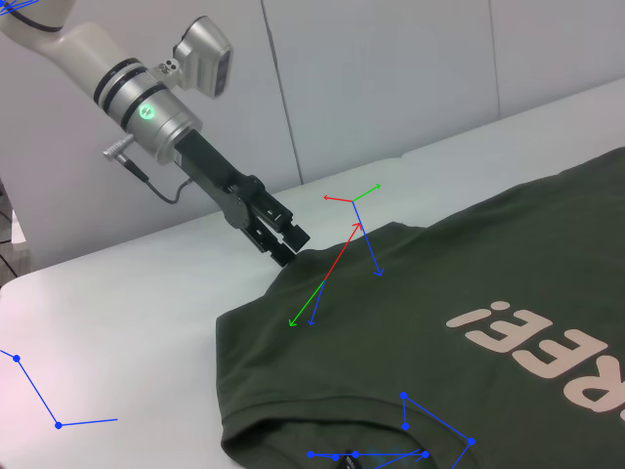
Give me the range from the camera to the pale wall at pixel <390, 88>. approximately 94.9cm
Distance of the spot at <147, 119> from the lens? approximately 52.7cm
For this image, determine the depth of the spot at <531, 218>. approximately 58.3cm
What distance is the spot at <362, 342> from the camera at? approximately 43.3cm
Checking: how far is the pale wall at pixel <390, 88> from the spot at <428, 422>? approximately 70.4cm
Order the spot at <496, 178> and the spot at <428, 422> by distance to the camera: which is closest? the spot at <428, 422>
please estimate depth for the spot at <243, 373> approximately 42.1cm
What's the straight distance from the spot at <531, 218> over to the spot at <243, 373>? approximately 32.9cm
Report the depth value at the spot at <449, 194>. approximately 71.1cm
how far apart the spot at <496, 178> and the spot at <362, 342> approximately 38.4cm
